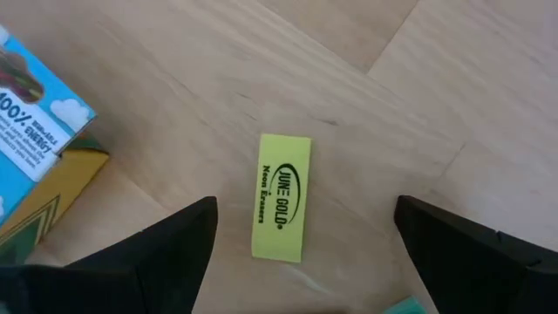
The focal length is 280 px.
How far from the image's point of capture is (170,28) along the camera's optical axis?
0.392ft

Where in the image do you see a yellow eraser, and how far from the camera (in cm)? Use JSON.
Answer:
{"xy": [282, 196], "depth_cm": 10.8}

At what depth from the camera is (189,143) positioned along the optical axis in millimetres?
118

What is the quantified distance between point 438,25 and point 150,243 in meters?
0.123

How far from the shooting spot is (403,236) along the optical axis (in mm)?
103

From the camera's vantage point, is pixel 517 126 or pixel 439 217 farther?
pixel 517 126

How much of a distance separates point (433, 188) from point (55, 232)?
16.1 cm

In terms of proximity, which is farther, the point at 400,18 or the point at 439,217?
the point at 400,18

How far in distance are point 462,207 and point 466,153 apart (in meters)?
0.020

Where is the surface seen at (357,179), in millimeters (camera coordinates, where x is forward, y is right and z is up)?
(110, 30, -8)

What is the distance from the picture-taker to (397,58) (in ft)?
0.358

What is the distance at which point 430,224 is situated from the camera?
8.6 cm

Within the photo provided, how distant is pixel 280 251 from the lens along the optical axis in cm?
10.9

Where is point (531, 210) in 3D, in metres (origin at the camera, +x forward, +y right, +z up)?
(0.103, 0.093, -0.019)

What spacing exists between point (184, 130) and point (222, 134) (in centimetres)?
1.7

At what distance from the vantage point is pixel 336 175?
0.111 m

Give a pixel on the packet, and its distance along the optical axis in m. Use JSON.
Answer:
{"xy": [36, 149], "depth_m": 0.096}

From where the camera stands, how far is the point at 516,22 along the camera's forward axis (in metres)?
0.104
